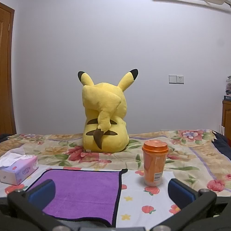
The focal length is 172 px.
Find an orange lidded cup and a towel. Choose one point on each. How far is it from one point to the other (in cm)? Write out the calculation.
Orange lidded cup: pixel (154, 165), depth: about 49.7 cm
Towel: pixel (84, 192), depth: about 49.1 cm
Offset across the image: about 22.5 cm
Depth offset = 49.7 - 49.1 = 0.6 cm
Total distance = sqrt(offset across the image^2 + depth offset^2) = sqrt(22.5^2 + 0.6^2) = 22.5 cm
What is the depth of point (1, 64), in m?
1.562
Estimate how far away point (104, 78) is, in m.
1.751
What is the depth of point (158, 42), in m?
1.580
